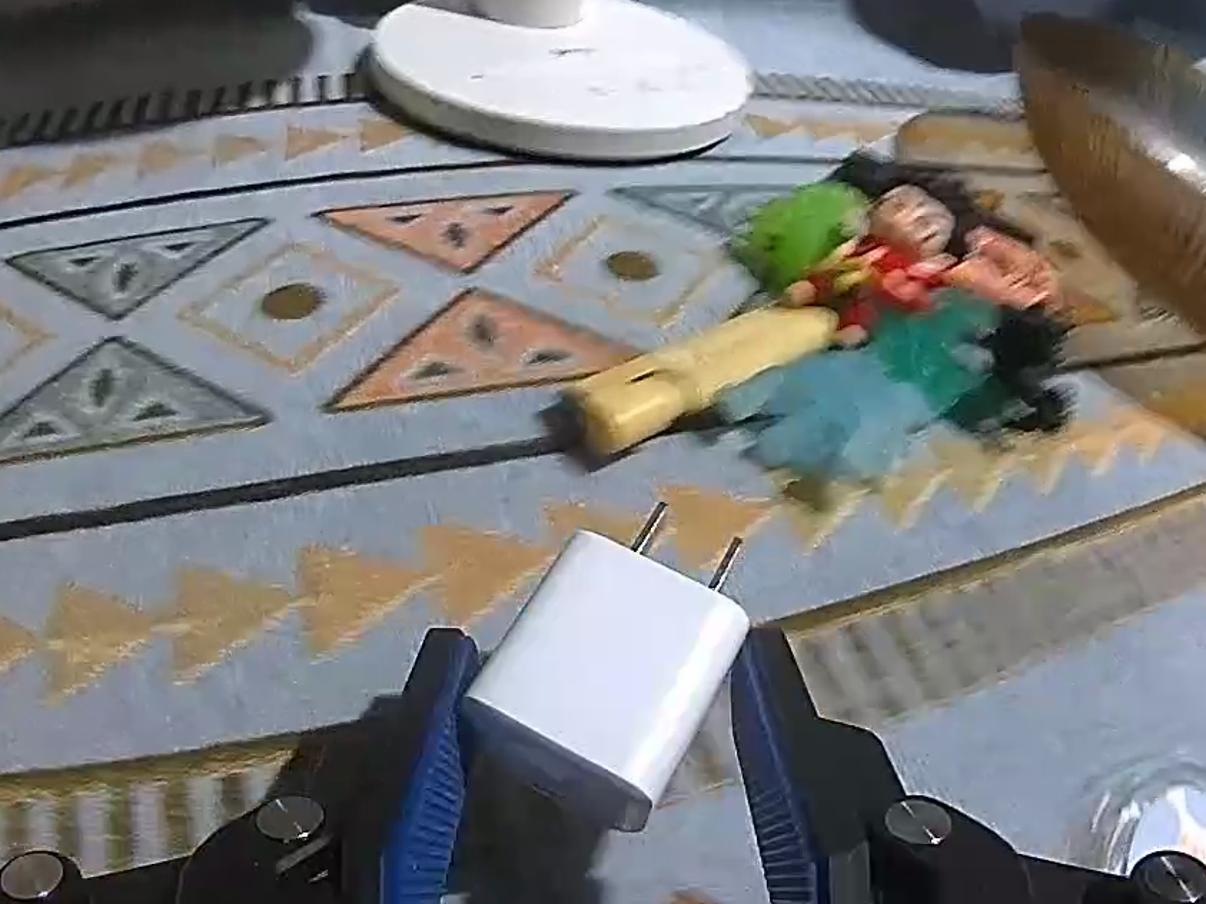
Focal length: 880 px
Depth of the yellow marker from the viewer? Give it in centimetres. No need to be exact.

20 cm.

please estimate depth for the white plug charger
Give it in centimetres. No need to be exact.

10 cm.

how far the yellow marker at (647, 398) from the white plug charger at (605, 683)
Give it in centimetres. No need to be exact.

10 cm.

